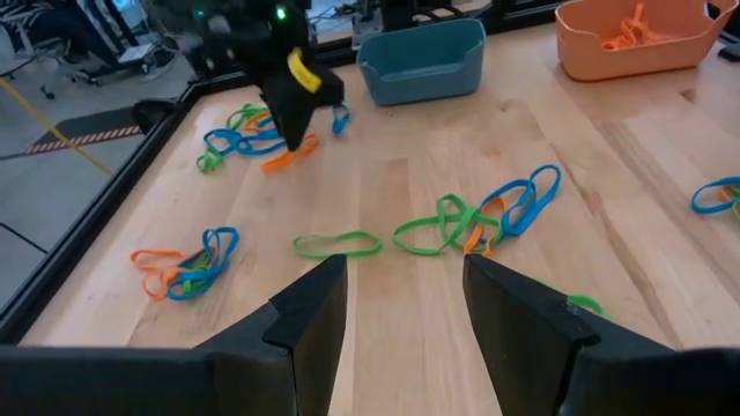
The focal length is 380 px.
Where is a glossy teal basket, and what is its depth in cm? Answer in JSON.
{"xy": [420, 62], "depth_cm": 51.9}
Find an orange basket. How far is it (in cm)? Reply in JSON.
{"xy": [626, 38], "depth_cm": 42.8}
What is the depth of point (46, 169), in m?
2.667
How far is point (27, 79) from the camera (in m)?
3.764
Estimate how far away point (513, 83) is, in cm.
45.6
